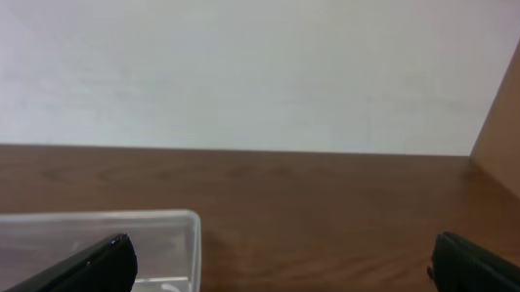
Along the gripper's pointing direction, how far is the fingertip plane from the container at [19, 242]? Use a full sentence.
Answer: Along the tool axis, the container at [19, 242] sits beyond the tool tip by 18.5 centimetres.
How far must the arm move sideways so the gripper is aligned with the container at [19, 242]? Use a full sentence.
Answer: The lateral move that lines the hand up with the container at [19, 242] is 27.5 centimetres to the left.
